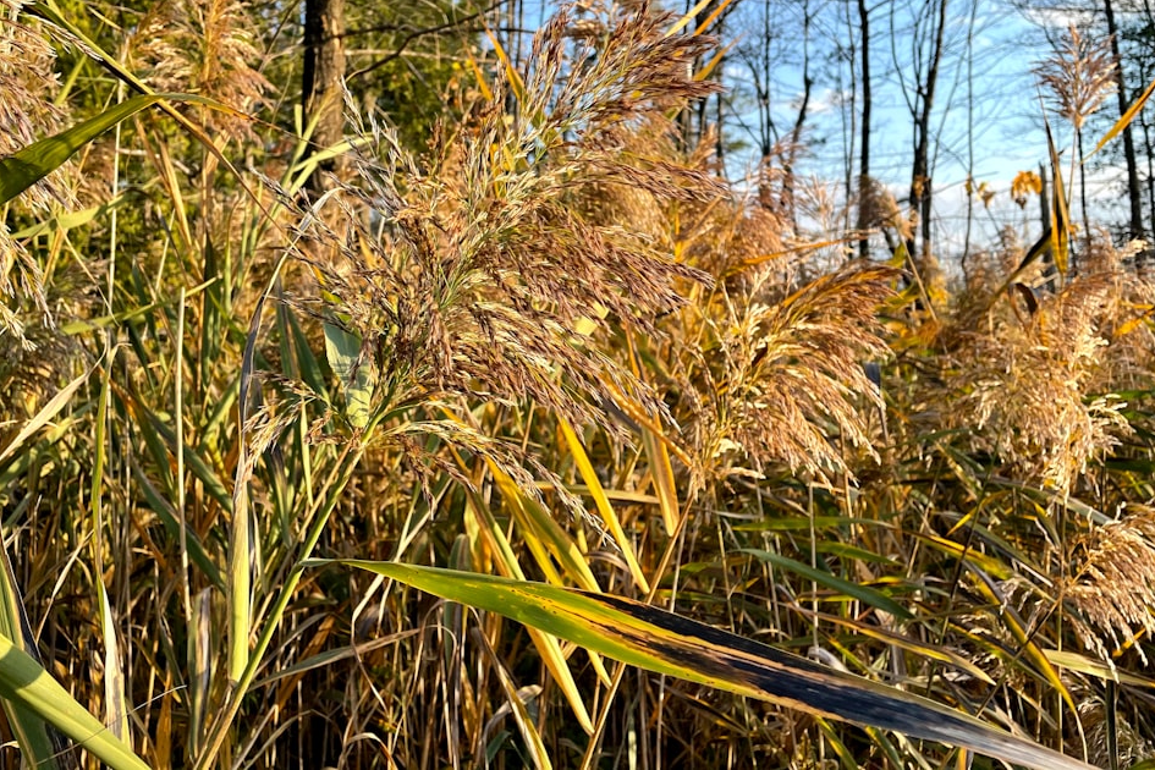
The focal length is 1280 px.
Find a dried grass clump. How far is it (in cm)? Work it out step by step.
Pixel: (513, 241)
Edge pixels: (359, 423), (699, 39)
Size in pixels = sqrt((699 - 359)^2 + (423 - 39)^2) = 513 px
True size: about 30.9 cm
Depth = focal length * true size / size in pixels = 1280 * 30.9 / 513 = 77.1 cm
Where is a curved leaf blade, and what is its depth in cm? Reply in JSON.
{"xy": [17, 172], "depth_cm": 69.8}
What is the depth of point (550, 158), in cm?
76.9
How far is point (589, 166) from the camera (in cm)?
77.9
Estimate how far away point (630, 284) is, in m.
0.770
